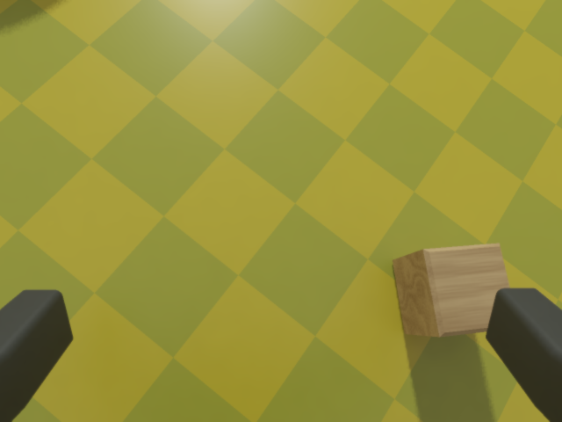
Checking: how far is the point at (31, 136) from my camera right now? Answer in millimeters.
around 127 mm

please estimate depth for the cube located at (450, 288)
Answer in millimeters.
around 108 mm

For the log: distance between the point at (351, 321) and the cube located at (450, 288)? Answer in millimeters.
around 32 mm

Who's farther from the camera here, the point at (430, 83) or the point at (351, 321)?
the point at (430, 83)

Which is the far one, the point at (106, 338) or the point at (394, 221)?
the point at (394, 221)

